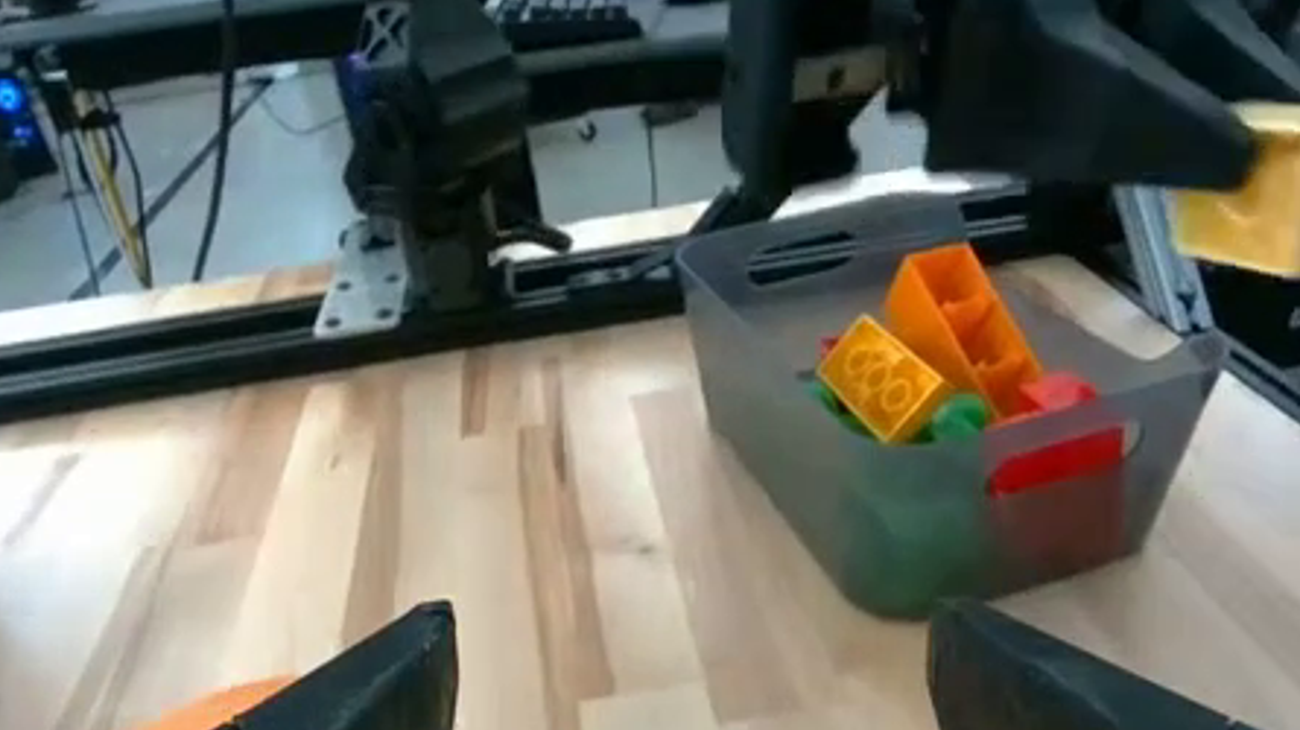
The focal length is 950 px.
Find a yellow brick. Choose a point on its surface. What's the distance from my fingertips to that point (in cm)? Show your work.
Where the fingertips would meet: at (701, 638), depth ≈ 11.0 cm
Yellow brick: at (1283, 229), depth ≈ 19.8 cm
Ahead = object depth - fingertip depth = 19.8 - 11.0 = 8.8 cm
Right of the fingertips ≈ 13.1 cm
Down from the fingertips ≈ -7.1 cm
Total distance = √(ahead² + right² + down²) = √(8.8² + 13.1² + (-7.1)²) = 17.3 cm
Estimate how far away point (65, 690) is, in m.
0.355
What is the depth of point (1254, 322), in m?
0.587
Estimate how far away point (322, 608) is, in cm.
37.6
